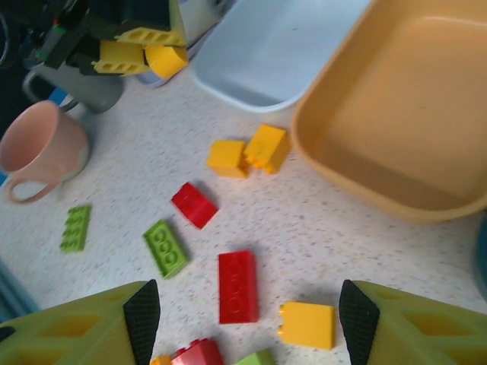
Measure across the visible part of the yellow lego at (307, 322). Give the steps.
True size ~ 3.1 cm
Edge pixels: (305, 346), (309, 304)
Apparent size = sqrt((309 - 305)**2 + (346 - 304)**2) = 42 px
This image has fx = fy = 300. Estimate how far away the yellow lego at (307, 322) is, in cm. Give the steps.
Distance from the camera = focal length * true size / apparent size = 300 * 3.1 / 42 = 22.1 cm
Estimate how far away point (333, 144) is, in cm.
31.1
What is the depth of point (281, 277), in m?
0.284
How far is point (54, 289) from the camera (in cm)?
38.8
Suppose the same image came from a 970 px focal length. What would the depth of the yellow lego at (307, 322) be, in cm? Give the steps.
Distance from the camera = focal length * true size / apparent size = 970 * 3.1 / 42 = 71.6 cm
